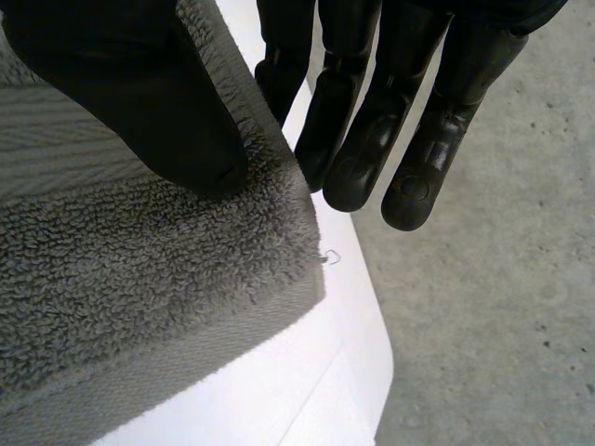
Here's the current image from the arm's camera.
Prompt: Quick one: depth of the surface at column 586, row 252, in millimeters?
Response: About 454 millimeters from the camera.

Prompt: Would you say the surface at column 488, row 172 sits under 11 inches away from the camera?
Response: No

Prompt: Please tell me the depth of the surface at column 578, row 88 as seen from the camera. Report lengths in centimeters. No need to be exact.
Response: Somewhere near 43 centimeters.

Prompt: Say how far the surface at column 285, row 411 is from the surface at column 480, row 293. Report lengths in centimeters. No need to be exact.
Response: 36 centimeters

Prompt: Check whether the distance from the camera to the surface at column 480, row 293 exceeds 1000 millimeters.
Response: No

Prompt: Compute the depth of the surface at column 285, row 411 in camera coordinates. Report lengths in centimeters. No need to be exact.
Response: The surface at column 285, row 411 sits about 29 centimeters away.

